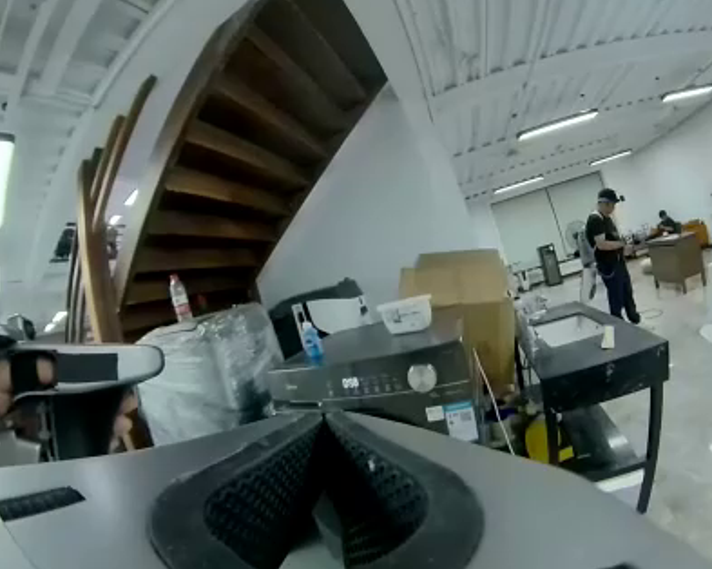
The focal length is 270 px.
The distance from the camera to the spot at (258, 156) is 154cm.
The spot at (366, 261) is at a depth of 213cm.
By my estimate, the spot at (455, 240) is 210cm from the camera.
Comparing the spot at (457, 147) and the spot at (354, 203), the more distant object is the spot at (457, 147).
The camera sees the spot at (435, 106) at a depth of 236cm.
